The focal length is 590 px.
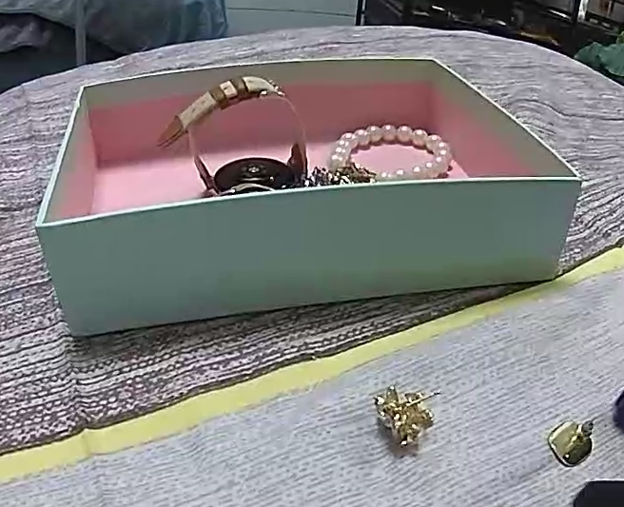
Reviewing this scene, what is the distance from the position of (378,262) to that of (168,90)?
16.1 centimetres

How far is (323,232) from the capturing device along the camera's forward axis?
196mm

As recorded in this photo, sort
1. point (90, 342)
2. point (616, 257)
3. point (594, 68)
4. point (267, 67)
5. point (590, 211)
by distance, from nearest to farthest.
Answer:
1. point (90, 342)
2. point (616, 257)
3. point (590, 211)
4. point (267, 67)
5. point (594, 68)

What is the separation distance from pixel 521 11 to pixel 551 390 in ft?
3.39

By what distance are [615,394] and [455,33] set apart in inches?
18.56

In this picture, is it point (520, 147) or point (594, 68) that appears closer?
point (520, 147)

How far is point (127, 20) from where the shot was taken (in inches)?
31.18

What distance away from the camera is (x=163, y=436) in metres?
0.16

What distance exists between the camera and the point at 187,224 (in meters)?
0.18

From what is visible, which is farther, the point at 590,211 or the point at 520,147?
the point at 590,211

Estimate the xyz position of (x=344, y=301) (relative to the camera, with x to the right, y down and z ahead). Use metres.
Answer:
(0.012, 0.017, 0.216)

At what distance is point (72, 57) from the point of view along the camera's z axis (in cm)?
75.9

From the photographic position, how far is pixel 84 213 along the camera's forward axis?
24.8 cm

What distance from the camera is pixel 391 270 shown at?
0.696 ft

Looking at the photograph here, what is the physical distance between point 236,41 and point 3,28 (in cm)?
44.1

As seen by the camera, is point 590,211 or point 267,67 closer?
point 590,211

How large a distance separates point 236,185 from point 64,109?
0.596ft

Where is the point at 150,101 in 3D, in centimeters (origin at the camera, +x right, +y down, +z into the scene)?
(-8.3, -8.4, 29.9)

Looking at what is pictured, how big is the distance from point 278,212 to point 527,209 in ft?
0.31

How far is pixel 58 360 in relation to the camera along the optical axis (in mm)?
188

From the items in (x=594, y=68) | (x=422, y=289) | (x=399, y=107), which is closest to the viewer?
(x=422, y=289)

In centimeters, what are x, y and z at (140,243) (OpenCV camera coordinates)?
(-5.4, -0.4, 18.2)

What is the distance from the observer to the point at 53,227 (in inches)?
6.74
